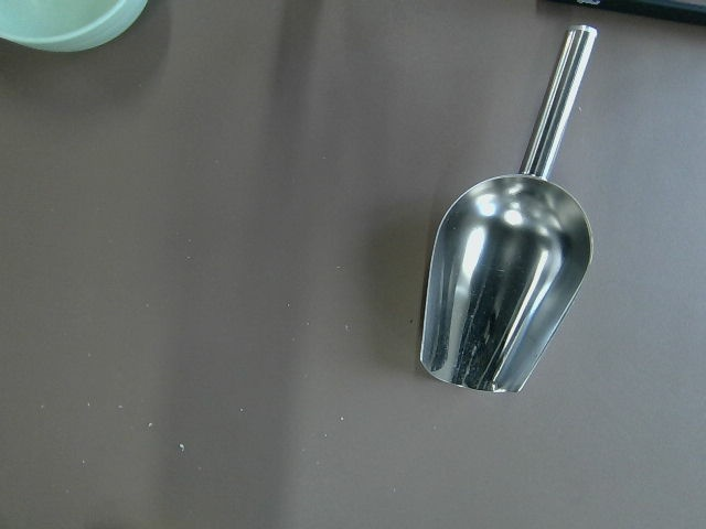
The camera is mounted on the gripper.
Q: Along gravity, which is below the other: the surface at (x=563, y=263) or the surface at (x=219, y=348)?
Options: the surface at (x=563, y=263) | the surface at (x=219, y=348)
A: the surface at (x=219, y=348)
